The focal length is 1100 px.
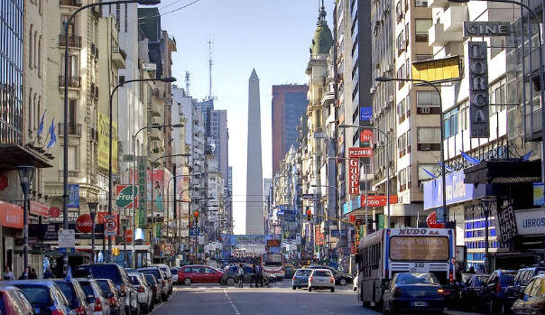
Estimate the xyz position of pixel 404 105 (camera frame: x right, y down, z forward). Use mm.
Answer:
(9523, -3770, 79449)

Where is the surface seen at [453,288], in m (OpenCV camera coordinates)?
(6.58, 4.76, 40.14)

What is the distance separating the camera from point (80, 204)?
244 feet

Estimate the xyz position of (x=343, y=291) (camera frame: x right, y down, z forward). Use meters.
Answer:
(4.42, 8.39, 68.78)

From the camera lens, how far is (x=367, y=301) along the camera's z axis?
143ft

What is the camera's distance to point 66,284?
22.6 meters

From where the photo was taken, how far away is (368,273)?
43.5 metres

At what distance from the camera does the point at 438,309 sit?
3363cm

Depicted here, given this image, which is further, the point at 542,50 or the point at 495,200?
the point at 495,200

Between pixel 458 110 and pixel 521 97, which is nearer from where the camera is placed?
pixel 521 97

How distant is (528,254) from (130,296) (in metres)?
19.9

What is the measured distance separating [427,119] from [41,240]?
35.5 m

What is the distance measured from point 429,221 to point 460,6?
41.9 feet

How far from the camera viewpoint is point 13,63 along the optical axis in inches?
2000

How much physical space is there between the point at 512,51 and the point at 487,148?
7.61 metres

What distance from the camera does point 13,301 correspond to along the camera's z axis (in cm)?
1534

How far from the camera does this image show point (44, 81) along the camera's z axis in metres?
60.2

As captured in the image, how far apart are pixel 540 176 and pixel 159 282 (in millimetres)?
18139

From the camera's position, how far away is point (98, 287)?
2712 centimetres

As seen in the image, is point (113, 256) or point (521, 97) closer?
point (521, 97)

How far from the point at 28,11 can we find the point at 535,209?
26.7 m

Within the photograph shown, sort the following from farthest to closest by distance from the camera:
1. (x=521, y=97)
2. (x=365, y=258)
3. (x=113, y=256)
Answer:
(x=113, y=256), (x=521, y=97), (x=365, y=258)

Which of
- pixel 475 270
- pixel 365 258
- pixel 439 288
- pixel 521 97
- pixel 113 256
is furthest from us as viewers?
pixel 113 256
